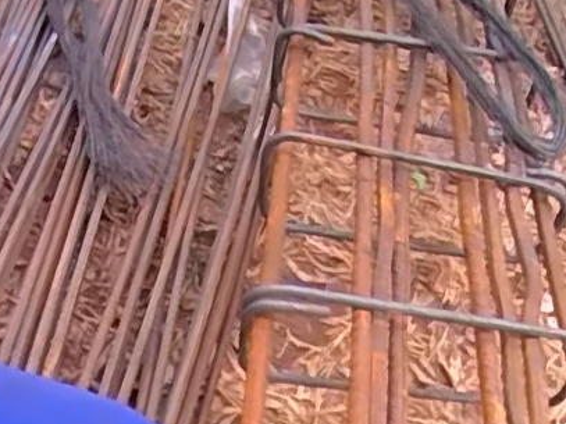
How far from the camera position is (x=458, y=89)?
0.694 meters

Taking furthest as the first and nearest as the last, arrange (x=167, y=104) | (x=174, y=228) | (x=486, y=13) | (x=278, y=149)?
(x=167, y=104), (x=174, y=228), (x=486, y=13), (x=278, y=149)

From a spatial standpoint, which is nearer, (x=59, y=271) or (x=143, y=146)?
(x=59, y=271)

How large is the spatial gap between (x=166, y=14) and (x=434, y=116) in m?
0.430

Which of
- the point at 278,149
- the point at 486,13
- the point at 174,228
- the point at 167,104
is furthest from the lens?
the point at 167,104

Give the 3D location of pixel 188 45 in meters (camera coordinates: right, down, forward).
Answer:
(-0.133, -0.237, 1.105)

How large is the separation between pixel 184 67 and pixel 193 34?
0.063m

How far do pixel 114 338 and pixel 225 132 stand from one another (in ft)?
1.099

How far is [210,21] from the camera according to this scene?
1.121 meters

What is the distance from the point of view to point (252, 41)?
1080 mm

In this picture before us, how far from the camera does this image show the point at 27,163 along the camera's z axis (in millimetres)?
905

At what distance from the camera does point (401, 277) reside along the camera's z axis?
22.74 inches

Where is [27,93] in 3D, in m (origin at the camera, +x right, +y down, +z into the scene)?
(-0.316, -0.147, 0.975)

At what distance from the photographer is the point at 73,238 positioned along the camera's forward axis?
78.4 cm

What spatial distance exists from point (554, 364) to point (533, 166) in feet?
0.723

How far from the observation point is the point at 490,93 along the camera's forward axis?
0.646 m

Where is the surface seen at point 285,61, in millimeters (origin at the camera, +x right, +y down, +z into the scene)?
(3, -144, 744)

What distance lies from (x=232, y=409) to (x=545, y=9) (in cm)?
79.5

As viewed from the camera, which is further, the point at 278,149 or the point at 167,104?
the point at 167,104

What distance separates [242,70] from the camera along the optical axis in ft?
3.376

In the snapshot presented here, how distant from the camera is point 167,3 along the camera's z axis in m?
1.175

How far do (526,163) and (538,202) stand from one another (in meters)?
0.035
